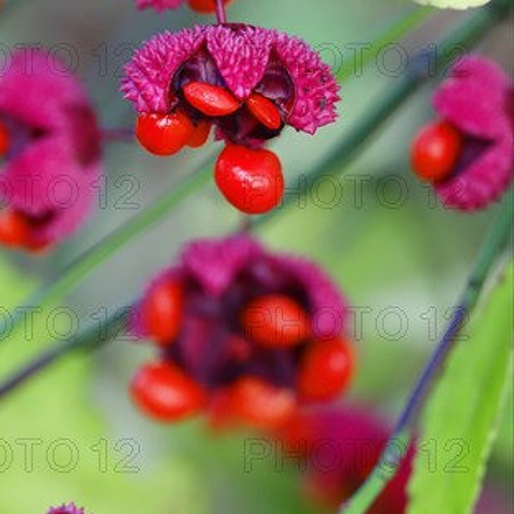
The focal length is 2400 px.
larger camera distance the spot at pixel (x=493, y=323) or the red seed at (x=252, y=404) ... The red seed at (x=252, y=404)
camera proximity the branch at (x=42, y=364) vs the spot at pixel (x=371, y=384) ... The branch at (x=42, y=364)
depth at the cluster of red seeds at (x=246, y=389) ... 20.9 centimeters
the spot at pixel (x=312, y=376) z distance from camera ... 20.7 centimeters
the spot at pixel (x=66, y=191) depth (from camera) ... 20.1 centimeters
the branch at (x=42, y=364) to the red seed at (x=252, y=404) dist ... 2.1 centimeters
